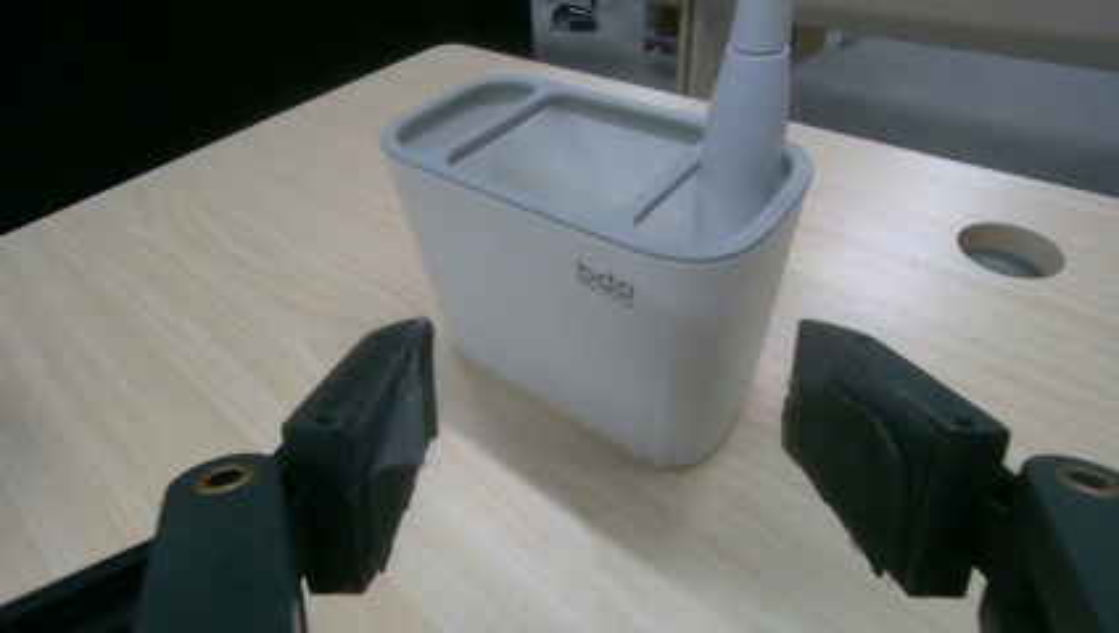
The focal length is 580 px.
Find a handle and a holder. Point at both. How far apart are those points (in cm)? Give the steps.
Handle: at (748, 106), depth ≈ 15.6 cm
Holder: at (595, 304), depth ≈ 18.1 cm
Gap in the image plane ≈ 6.7 cm
Depth gap = 18.1 - 15.6 = 2.5 cm
Total distance = √(gap in the image plane² + depth gap²) = √(6.7² + 2.5²) = 7.2 cm
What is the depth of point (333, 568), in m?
0.070
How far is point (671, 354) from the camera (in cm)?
17.8
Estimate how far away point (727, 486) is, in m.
0.225
